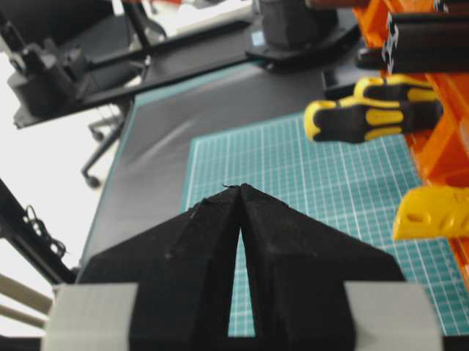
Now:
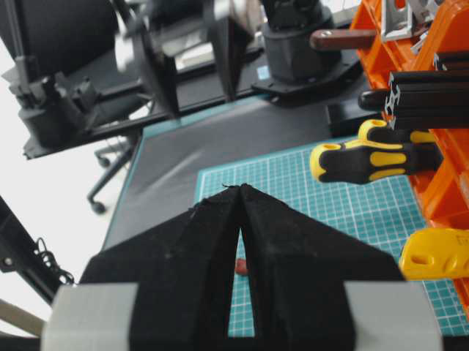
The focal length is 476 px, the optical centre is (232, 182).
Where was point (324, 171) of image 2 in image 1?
[318, 130]
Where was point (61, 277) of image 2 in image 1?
[52, 246]
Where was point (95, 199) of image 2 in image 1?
[89, 173]
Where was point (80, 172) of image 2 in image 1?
[74, 146]
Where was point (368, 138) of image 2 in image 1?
[364, 96]
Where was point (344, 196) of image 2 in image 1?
[339, 163]
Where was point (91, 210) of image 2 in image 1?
[86, 184]
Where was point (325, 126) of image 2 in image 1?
[321, 92]
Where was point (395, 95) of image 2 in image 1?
[393, 37]
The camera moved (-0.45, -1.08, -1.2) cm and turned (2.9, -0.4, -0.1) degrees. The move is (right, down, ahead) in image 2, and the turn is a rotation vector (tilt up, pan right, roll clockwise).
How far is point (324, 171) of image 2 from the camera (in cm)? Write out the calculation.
In image 1: (318, 130)
Lens distortion: small
With the camera's turn undone = (318, 130) rotated by (-2.9, 0.4, 0.1) degrees = (321, 154)
Disparity in y = 154 - 171 = -17 px
Pixels from centre = 154 - 182 = -28 px
Depth = (focal length · move down - pixels from centre · move ahead) / disparity = (476 · (-1.08) - (-28) · (-1.2)) / (-17) = (-514.08 - 33.6) / (-17) = -547.68 / (-17) = 32.2 cm
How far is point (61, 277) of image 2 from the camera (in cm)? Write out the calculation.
In image 1: (52, 246)
Lens distortion: small
With the camera's turn undone = (52, 246) rotated by (-2.9, 0.4, 0.1) degrees = (54, 270)
Disparity in x = 54 - 61 = -7 px, too small to triangulate
Depth by eye ≈ 55.0 cm
